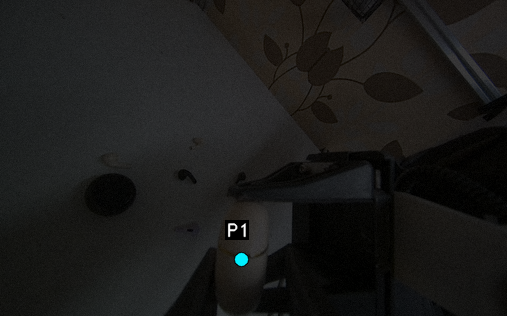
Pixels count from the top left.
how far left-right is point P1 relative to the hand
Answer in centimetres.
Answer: left 0.4
